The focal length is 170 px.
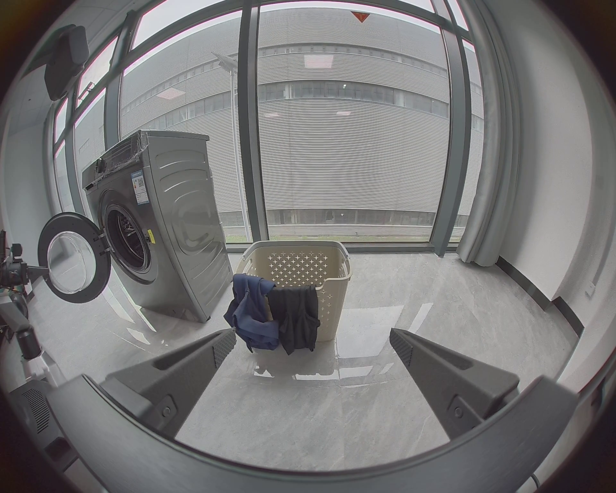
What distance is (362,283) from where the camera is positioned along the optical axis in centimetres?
96.1

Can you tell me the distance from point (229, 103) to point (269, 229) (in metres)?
0.957

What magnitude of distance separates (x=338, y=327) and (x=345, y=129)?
3.844 ft

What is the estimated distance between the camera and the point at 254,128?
898 millimetres

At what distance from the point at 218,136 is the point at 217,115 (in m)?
0.148

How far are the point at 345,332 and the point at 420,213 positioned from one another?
3.730 feet

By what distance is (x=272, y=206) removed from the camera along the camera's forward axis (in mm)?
1209

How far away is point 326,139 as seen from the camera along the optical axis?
0.982 m

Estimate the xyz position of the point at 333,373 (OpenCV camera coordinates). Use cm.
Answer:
(9.3, 46.3, 51.3)

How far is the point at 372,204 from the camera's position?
119.6 centimetres

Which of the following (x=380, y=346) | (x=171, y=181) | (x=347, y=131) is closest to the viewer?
(x=171, y=181)

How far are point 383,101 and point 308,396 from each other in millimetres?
1608

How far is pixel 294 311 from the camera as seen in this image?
49.0 cm

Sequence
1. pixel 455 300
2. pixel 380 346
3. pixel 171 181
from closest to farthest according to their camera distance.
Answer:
1. pixel 171 181
2. pixel 380 346
3. pixel 455 300

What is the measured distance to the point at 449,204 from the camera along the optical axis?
1.037 metres

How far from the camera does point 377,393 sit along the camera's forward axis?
1.408 ft

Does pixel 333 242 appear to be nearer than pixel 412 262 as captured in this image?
Yes

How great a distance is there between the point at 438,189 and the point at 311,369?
1.502 meters

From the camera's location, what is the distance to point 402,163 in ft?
3.392

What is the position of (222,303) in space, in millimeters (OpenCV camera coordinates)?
(-465, 310, 817)

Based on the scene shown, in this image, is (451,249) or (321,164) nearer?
(321,164)

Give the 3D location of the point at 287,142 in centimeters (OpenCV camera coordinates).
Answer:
(-13.7, -69.9, 99.7)

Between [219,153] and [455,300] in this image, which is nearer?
[455,300]
